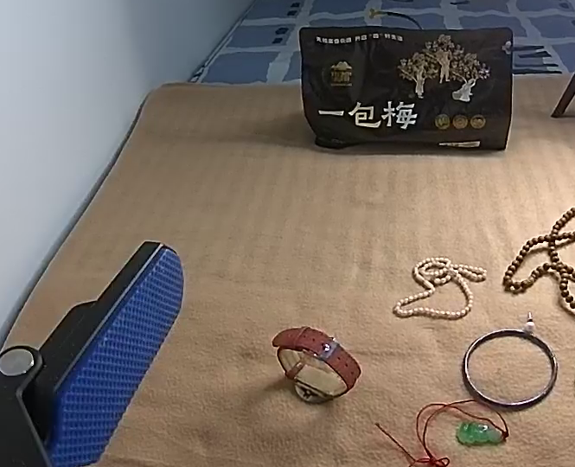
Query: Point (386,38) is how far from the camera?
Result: 53.4 cm
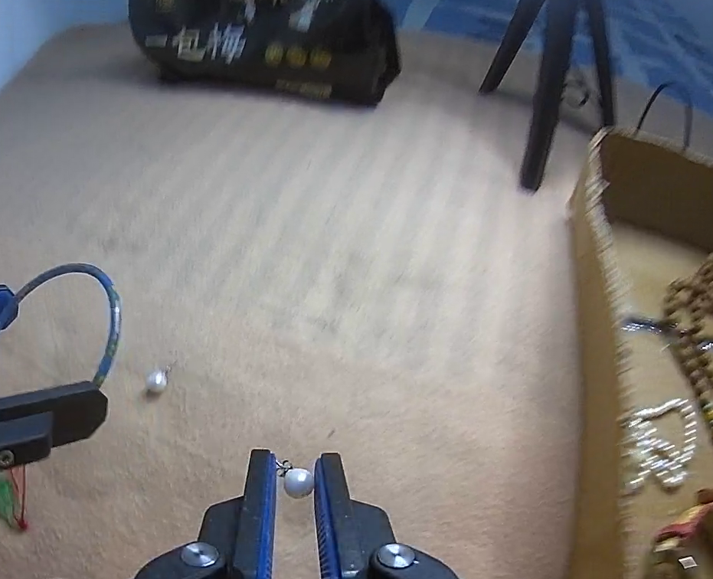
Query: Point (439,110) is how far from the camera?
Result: 35.4 cm
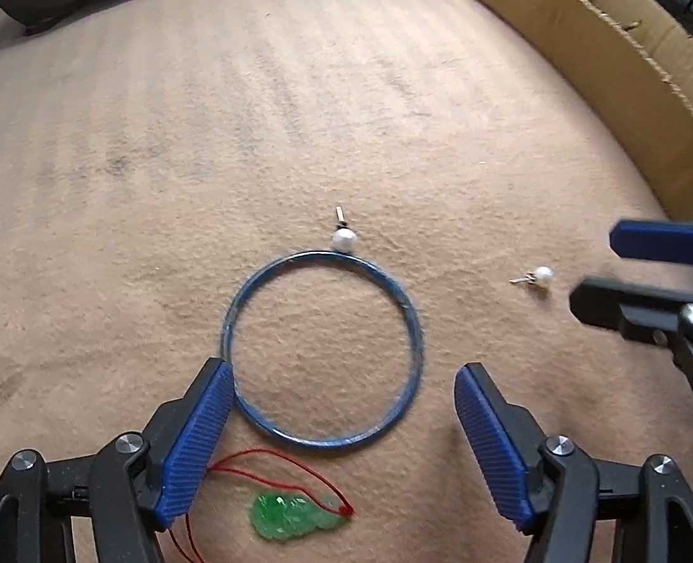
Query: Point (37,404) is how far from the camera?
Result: 11.3 cm
